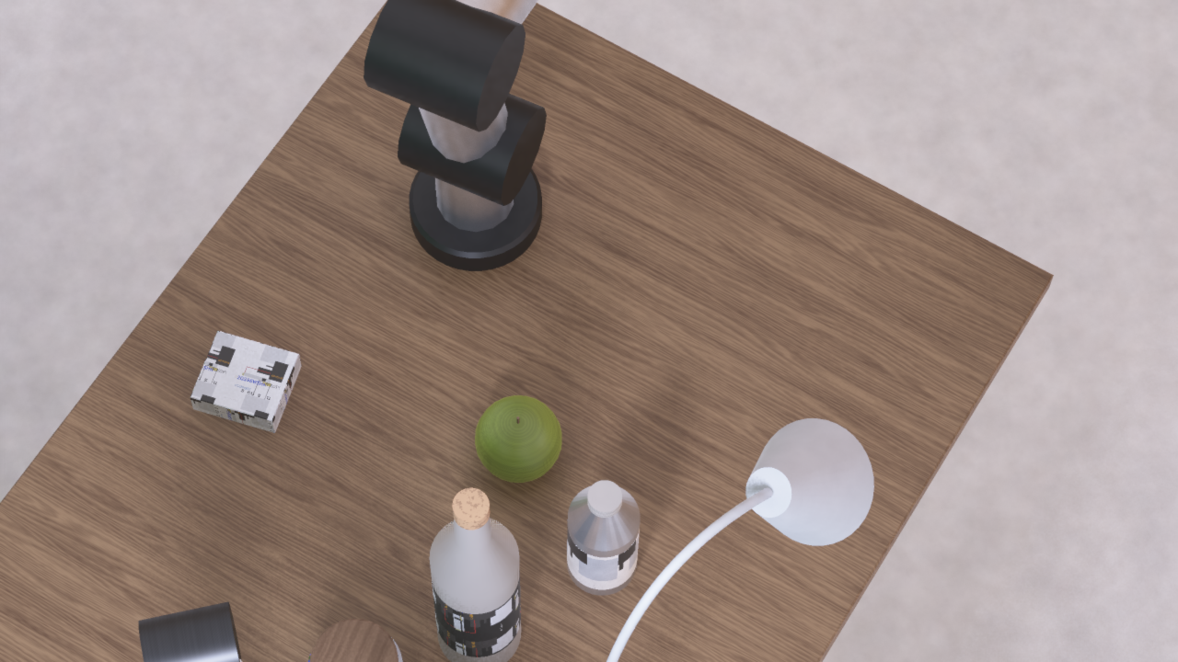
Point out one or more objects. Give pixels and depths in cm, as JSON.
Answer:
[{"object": "bottle", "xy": [476, 584], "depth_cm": 228.0}]

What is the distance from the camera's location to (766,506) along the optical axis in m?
2.160

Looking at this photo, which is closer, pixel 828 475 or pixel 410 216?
pixel 828 475

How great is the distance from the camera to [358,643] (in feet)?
7.748

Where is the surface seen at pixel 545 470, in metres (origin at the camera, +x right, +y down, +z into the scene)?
(-0.040, 0.128, 2.506)

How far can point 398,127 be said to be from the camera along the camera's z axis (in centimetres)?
270.8

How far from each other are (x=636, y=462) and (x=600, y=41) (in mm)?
463

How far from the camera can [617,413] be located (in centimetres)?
257.3

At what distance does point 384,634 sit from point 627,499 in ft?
0.796

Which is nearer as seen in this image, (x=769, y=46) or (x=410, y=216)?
(x=410, y=216)

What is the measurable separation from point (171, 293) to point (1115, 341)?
56.22 inches

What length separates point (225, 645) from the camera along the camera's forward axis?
202.7 cm

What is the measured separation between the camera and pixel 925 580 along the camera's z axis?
3.399 meters

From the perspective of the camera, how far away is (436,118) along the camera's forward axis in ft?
7.812

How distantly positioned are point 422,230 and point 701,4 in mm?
1245

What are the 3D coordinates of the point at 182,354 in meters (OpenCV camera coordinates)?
(-0.386, 0.022, 2.594)

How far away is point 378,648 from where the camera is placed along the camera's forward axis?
236.0 centimetres

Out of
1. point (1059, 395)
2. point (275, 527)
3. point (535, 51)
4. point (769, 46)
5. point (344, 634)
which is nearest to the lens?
point (344, 634)
